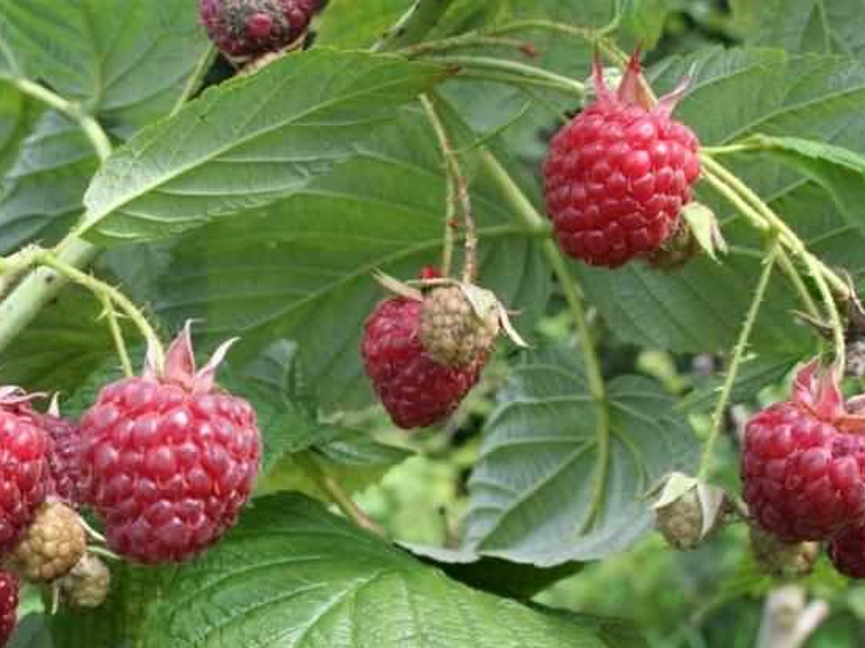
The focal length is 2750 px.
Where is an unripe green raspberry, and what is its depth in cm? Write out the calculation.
Pixel: (456, 328)
Edges: (424, 297), (485, 356)
Size in pixels = √((485 - 424)² + (356 - 297)²) = 85 px
Actual size ≈ 1.1 cm
Distance = focal length · actual size / size in pixels = 2750 · 1.1 / 85 = 35.6 cm
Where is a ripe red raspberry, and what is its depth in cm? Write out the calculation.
Pixel: (170, 458)
Edges: (151, 562), (189, 327)
Size in pixels = √((189 - 151)² + (562 - 327)²) = 238 px
Actual size ≈ 2.7 cm
Distance = focal length · actual size / size in pixels = 2750 · 2.7 / 238 = 31.2 cm
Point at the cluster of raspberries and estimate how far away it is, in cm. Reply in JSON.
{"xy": [36, 498], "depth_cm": 31.8}
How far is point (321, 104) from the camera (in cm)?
33.5
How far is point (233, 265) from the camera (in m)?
0.412
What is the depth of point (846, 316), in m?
0.352
